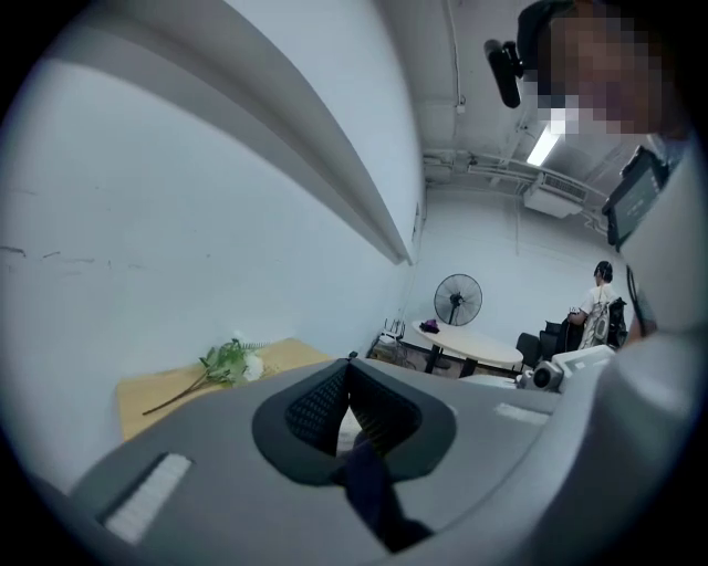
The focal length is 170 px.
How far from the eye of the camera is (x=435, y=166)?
2253 millimetres

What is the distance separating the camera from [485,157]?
169.6 centimetres

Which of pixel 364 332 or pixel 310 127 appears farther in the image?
pixel 364 332

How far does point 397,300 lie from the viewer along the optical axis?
8.631ft

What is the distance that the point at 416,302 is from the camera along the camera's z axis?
8.790ft

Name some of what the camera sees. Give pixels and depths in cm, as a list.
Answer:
- round table (470, 346): 97.1 cm
- fan (456, 300): 221.6 cm

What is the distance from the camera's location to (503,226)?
88.54 inches

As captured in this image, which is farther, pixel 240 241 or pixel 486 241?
pixel 486 241

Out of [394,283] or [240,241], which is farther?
[394,283]

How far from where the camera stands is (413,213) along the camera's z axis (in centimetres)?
183.0

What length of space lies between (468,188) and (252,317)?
3737 mm

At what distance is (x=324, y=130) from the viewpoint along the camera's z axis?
0.418 meters

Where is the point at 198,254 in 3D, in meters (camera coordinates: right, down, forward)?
(-0.359, -0.060, 0.305)

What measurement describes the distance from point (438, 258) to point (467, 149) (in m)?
1.752

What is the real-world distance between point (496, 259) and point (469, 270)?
525mm

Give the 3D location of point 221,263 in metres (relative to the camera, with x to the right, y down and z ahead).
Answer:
(-0.335, -0.043, 0.363)

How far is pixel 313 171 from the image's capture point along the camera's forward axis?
0.566 metres

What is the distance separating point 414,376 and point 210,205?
0.487 metres
